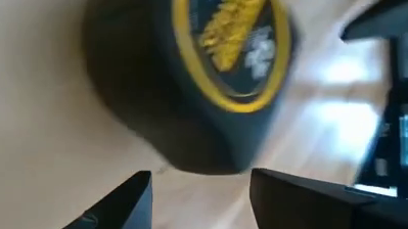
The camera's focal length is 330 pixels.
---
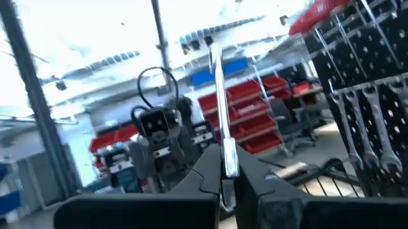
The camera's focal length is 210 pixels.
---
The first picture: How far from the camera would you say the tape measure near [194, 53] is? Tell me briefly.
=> Looks like 10.2 cm.
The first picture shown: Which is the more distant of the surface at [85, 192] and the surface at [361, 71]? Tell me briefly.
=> the surface at [361, 71]
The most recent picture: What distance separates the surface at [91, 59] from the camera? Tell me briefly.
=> 377.0 cm, roughly.
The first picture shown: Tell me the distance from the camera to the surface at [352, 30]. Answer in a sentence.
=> It's about 17.9 cm away.
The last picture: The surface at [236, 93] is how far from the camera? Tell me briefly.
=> Approximately 357.3 cm.
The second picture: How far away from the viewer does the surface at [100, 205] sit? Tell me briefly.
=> About 3.4 cm from the camera.
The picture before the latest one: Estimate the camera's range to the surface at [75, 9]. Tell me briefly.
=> Roughly 13.2 cm from the viewpoint.
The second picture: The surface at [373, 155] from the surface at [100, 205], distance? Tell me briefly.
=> Estimated: 43.2 cm.
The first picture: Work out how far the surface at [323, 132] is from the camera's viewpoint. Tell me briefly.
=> Close to 39.7 cm.
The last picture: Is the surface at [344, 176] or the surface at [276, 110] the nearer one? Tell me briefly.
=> The surface at [344, 176], I think.
